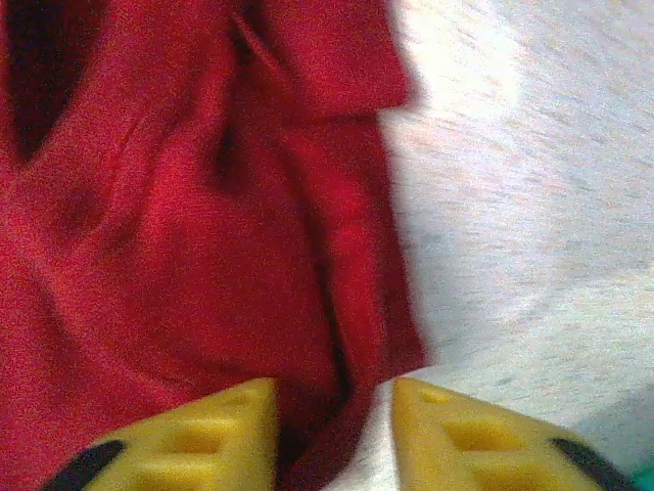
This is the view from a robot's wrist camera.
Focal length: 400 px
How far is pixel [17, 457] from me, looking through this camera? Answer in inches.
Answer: It's about 5.6 inches away.
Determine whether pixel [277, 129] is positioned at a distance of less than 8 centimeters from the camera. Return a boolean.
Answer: false
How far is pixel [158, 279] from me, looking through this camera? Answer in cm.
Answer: It's about 13.1 centimeters away.
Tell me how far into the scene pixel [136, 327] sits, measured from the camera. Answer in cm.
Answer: 12.6 centimeters, roughly.
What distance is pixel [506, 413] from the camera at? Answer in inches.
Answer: Depth: 2.8 inches.
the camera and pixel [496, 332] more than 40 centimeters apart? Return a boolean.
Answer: false
